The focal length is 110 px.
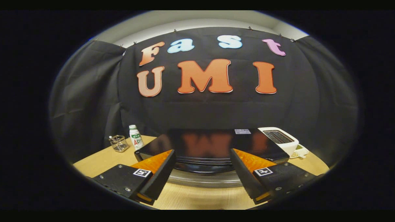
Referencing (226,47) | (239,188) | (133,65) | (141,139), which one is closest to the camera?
(239,188)

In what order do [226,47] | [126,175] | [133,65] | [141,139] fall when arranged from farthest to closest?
[133,65] → [226,47] → [141,139] → [126,175]

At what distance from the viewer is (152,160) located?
0.369 feet

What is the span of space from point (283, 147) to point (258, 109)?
1.610ft

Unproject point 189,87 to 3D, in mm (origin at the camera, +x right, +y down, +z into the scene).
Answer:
(-60, -196, 769)

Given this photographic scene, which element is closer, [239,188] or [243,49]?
[239,188]

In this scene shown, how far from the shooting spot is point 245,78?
0.66 m

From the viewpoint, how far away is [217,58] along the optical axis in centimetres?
67.3

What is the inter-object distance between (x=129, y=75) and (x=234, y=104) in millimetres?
1007

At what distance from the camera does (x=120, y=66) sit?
2.785 ft

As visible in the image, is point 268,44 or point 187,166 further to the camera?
point 268,44

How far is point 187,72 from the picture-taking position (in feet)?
2.44

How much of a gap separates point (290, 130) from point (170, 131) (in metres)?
0.93

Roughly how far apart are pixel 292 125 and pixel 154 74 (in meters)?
1.28

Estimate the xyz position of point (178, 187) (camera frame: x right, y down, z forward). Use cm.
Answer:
(-6.2, 26.3, 23.5)

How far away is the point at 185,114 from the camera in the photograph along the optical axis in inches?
32.21

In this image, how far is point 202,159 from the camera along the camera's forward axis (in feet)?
0.63

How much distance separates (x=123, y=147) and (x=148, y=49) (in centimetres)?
96.3

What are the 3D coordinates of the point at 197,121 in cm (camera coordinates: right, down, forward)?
(0.3, 9.1, 80.6)

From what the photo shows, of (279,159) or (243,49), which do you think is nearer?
(279,159)

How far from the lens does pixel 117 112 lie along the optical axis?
2.857 feet

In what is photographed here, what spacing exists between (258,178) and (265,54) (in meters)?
0.90

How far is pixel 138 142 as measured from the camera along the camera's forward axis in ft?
1.50
